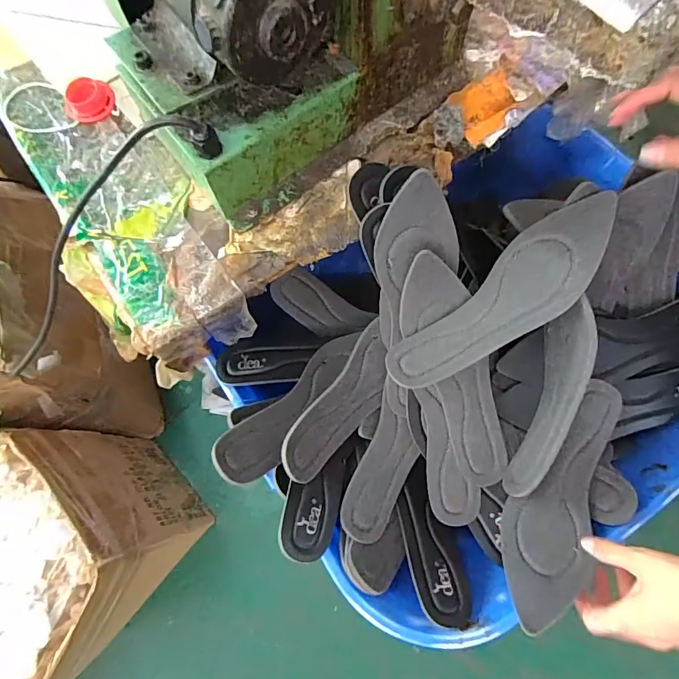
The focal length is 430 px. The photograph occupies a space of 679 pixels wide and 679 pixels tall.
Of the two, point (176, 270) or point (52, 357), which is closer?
point (176, 270)

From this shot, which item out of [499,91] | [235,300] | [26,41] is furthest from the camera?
[26,41]

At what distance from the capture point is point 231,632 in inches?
34.74

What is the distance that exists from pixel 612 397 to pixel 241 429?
38.0 cm

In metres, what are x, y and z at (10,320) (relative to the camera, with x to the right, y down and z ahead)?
(-0.449, -0.027, 0.594)

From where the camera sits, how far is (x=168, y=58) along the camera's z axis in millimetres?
346

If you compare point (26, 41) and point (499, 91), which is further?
point (26, 41)

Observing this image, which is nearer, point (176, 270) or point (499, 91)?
point (176, 270)

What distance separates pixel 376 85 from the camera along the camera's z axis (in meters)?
0.403

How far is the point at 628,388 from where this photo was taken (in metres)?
0.478

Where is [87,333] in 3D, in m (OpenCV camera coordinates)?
(-0.422, -0.010, 0.728)

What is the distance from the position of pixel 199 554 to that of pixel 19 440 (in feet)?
1.631

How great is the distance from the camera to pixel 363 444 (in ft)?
1.552

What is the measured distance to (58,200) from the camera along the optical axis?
43.0 centimetres

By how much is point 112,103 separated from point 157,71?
173 mm

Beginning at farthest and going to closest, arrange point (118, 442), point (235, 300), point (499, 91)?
point (118, 442) > point (499, 91) > point (235, 300)

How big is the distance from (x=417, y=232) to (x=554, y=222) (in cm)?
12.8

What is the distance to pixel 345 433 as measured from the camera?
0.450 meters

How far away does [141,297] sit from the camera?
0.393m

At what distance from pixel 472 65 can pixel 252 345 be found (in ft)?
1.260

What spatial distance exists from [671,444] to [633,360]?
0.102 m

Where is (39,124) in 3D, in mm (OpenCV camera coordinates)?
(-323, -231, 467)

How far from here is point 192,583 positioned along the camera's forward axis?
90.6 centimetres
